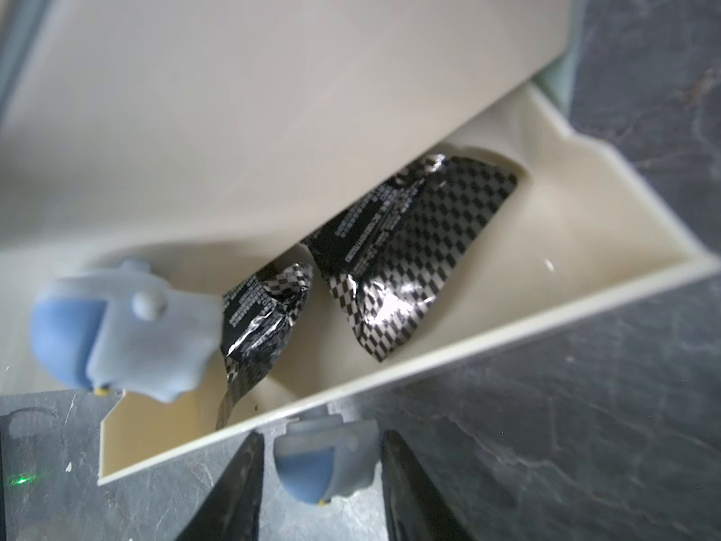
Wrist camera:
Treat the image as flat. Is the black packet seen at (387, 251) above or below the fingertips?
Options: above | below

above

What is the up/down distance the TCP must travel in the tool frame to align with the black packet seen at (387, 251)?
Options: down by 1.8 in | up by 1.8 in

up by 1.8 in

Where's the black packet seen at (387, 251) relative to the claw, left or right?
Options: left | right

right

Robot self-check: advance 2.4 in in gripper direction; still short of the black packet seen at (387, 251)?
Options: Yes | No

No

